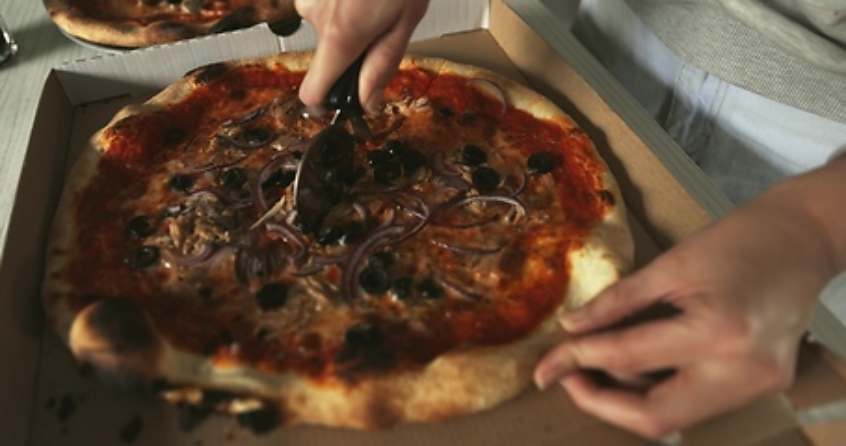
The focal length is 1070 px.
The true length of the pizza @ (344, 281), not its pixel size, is 31.4 cm.
